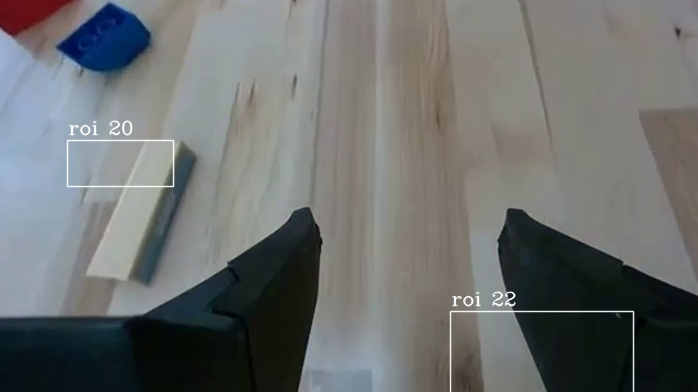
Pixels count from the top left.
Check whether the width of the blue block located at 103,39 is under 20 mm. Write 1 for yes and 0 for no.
0
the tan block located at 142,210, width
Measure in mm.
That'd be about 30 mm.
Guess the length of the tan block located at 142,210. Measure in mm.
I'd say 75 mm.
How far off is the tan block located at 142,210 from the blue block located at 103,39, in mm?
Straight line: 141 mm.
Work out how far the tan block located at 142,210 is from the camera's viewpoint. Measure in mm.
Estimated at 212 mm.
